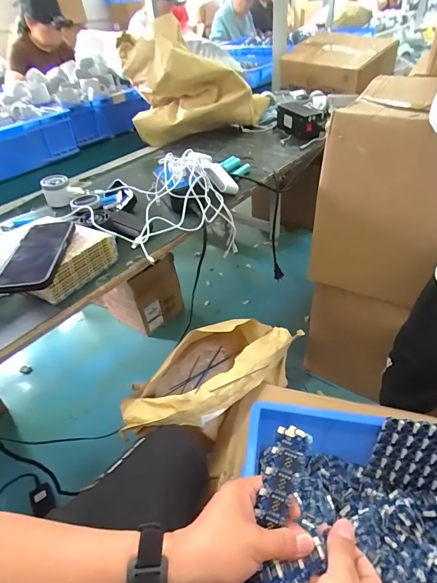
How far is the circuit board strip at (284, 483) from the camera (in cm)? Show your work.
Endpoints: (295, 426), (262, 527)
Real span ≈ 11.0 cm
Span in the image = sqrt((295 - 262)^2 + (527 - 426)^2) = 106 px
Focal length ≈ 350 px
Distance = focal length * real span / span in the image = 350 * 11.0 / 106 = 36.3 cm
